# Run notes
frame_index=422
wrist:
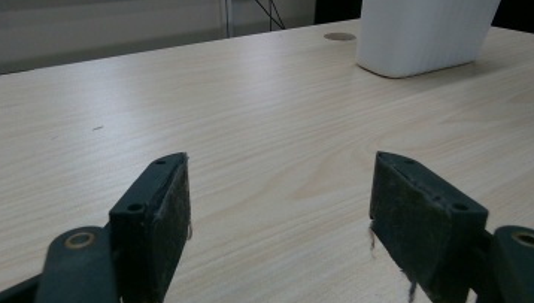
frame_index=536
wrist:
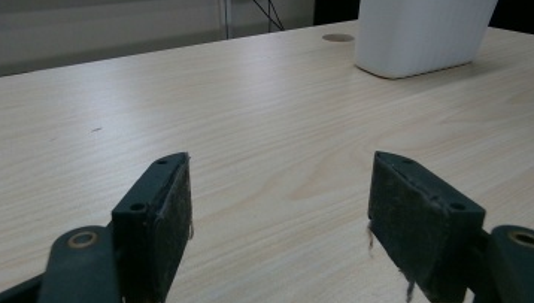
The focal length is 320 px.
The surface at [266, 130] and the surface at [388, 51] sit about 16.7 centimeters from each other.
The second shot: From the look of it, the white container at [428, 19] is 31.8 centimeters from the camera.
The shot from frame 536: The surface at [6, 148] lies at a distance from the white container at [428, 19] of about 38.5 centimeters.
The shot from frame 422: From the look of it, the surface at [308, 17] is 182.8 centimeters from the camera.
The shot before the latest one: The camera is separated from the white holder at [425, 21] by 31.5 centimeters.
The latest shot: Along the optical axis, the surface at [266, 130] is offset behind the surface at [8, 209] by 8.0 centimeters.
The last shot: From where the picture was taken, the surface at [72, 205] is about 18.4 centimeters away.
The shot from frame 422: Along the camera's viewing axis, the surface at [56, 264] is 5.7 centimeters out.
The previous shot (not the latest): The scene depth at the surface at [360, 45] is 36.2 centimeters.
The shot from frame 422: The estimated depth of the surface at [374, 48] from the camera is 34.4 centimeters.
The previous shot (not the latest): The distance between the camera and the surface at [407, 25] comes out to 31.4 centimeters.
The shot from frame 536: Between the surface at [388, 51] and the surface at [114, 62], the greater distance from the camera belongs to the surface at [114, 62].
